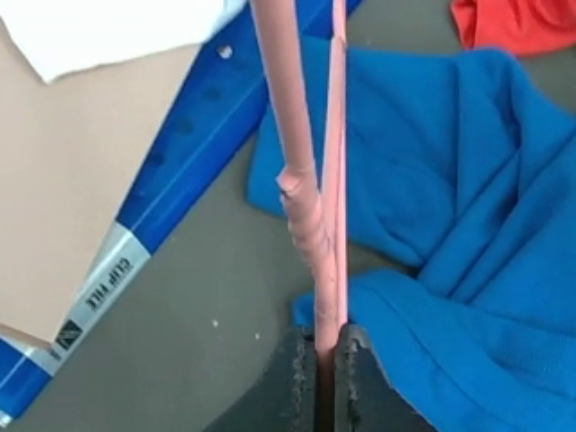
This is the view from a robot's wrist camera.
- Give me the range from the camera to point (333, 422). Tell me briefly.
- Point (333, 422) lies at roughly 0.095 meters from the camera.
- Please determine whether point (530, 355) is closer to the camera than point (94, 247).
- Nope
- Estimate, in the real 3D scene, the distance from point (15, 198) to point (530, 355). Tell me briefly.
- The direct distance between point (15, 198) and point (530, 355) works out to 0.249 meters.
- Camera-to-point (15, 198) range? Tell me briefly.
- The distance from the camera to point (15, 198) is 0.293 meters.
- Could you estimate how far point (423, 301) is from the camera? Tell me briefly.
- Point (423, 301) lies at roughly 0.331 meters from the camera.
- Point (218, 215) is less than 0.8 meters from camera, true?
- Yep
